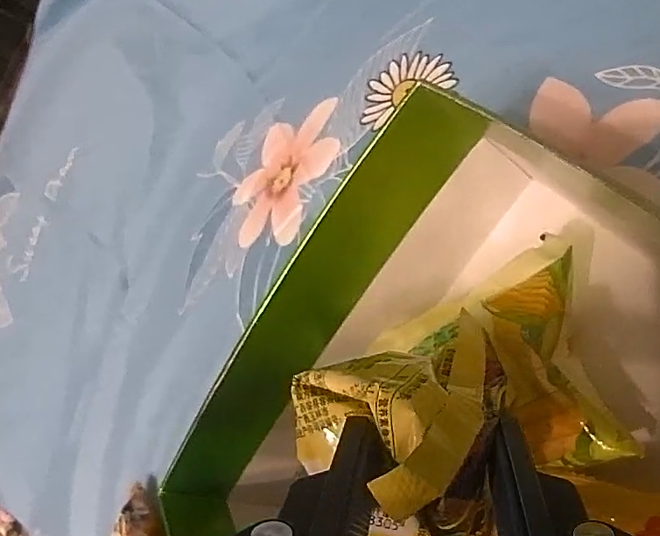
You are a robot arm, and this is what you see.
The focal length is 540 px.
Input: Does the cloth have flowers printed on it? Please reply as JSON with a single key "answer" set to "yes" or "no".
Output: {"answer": "yes"}
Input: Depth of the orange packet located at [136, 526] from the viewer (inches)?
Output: ~13.3 in
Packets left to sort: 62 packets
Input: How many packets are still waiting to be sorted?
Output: There are 62 packets left to sort.
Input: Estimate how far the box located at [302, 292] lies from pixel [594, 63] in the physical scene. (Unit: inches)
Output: ~6.2 in
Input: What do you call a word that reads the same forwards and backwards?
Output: A palindrome
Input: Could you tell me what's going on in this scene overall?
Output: A gripper with two dark fingers is at a crinkly yellow wrapper inside an open box with a green outer side and a pale interior. The box rests on a light blue cloth decorated with peach flowers, a daisy and white leaf outlines.
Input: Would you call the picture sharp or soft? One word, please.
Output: Soft
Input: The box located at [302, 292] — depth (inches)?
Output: ~7.6 in
